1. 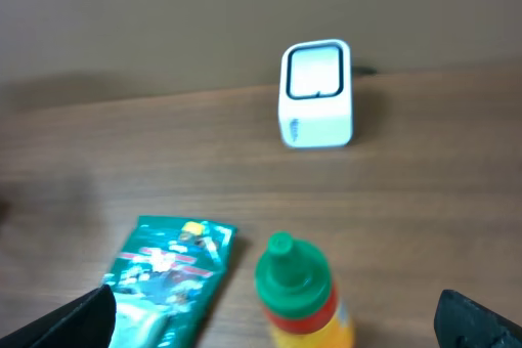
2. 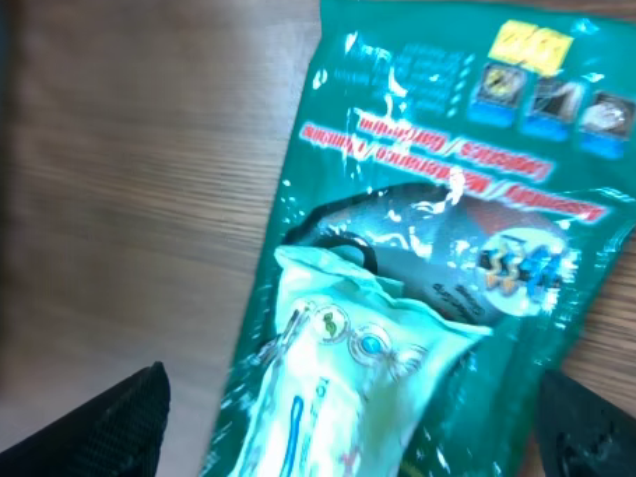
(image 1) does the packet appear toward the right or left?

Left.

